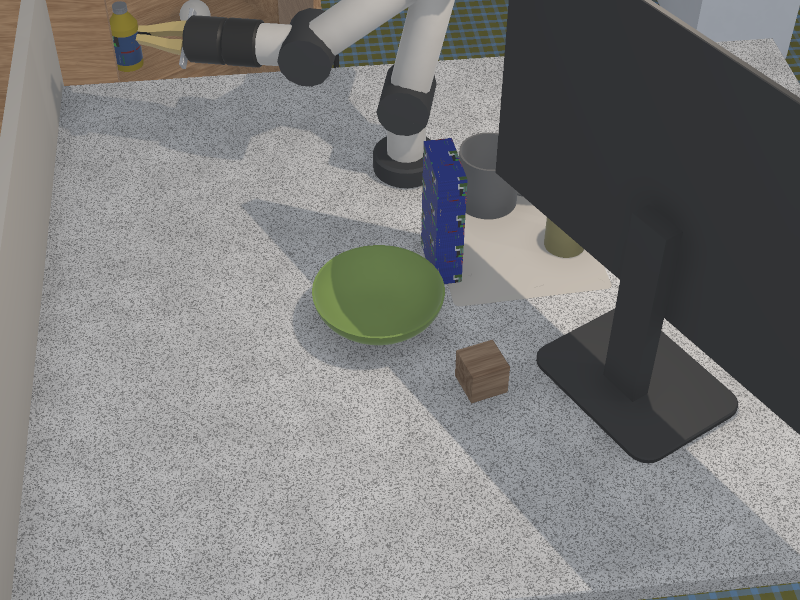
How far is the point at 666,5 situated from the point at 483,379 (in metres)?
2.471

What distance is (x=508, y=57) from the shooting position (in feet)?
5.082

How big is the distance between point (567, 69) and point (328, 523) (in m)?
0.587

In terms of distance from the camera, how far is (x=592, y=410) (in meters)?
1.568

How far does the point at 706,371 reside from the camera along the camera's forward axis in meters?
1.615

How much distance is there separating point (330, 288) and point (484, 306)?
20.7 cm

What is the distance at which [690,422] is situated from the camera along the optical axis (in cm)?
155.5

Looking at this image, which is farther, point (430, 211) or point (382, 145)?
point (382, 145)

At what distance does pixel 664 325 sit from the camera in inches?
66.37

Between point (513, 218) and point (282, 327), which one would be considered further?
point (513, 218)

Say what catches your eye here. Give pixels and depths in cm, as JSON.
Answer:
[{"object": "box", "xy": [443, 208], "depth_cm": 163.9}, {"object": "bowl", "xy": [378, 294], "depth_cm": 171.7}]

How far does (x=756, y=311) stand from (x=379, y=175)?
0.700 m

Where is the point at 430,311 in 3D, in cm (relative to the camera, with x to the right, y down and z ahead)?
(4.0, 1.5, 167.5)

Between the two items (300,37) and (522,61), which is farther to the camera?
(300,37)

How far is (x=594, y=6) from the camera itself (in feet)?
4.499

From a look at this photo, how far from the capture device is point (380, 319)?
5.526 feet

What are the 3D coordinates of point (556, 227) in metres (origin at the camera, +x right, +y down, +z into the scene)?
(0.214, -0.099, 1.743)

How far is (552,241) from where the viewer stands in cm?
176.5
